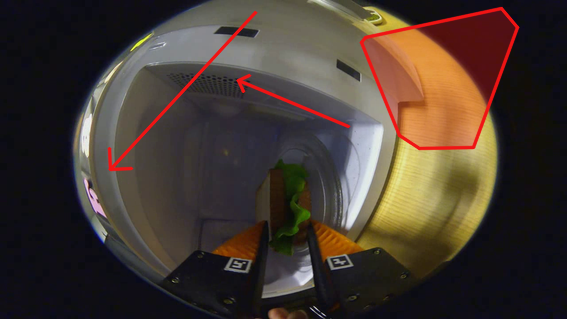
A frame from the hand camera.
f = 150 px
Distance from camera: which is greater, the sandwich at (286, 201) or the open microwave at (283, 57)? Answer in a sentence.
The sandwich is further.
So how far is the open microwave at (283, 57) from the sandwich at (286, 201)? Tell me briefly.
Roughly 122 millimetres.
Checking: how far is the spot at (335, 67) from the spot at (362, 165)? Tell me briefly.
Looks like 87 millimetres.
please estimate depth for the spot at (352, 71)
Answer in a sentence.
The depth is 64 millimetres.
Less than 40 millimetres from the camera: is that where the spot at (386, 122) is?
no
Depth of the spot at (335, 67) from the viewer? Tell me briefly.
Around 59 millimetres.
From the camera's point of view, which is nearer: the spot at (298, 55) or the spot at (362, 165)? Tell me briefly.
The spot at (298, 55).
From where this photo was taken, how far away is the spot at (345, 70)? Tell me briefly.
Close to 62 millimetres.
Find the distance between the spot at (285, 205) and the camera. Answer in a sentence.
The depth is 122 millimetres.
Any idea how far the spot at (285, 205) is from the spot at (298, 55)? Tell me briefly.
Just about 126 millimetres.
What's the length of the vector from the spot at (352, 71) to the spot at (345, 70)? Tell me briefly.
Roughly 7 millimetres in a straight line.
